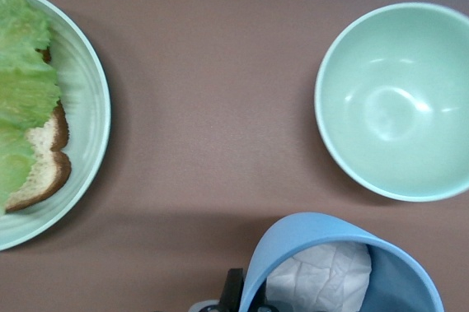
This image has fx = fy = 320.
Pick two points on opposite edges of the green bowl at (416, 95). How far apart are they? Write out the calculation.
Real size ≈ 13.3 cm
Opposite edges: (416, 3), (416, 201)
Apparent size = 201 − 3 = 198 px
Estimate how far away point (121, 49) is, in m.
0.260
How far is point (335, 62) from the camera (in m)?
0.223
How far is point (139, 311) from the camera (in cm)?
24.9
